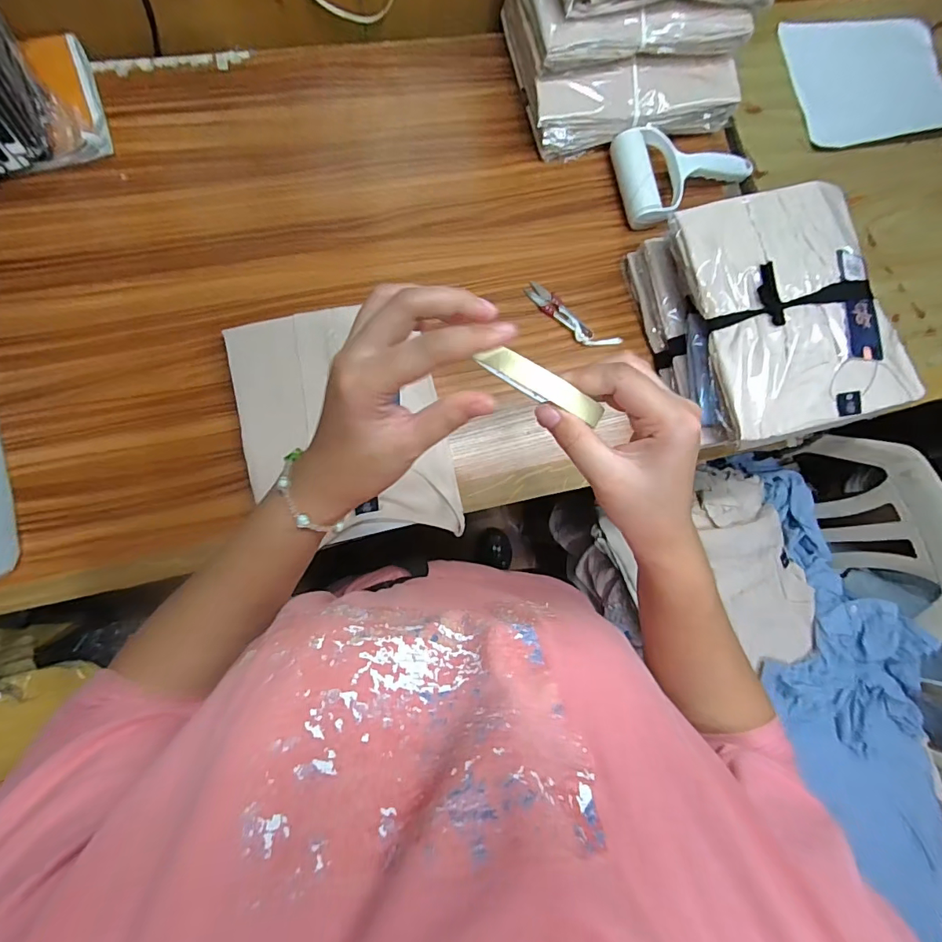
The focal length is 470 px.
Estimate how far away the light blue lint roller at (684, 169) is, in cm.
59.9
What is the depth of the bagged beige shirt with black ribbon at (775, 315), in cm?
48.6
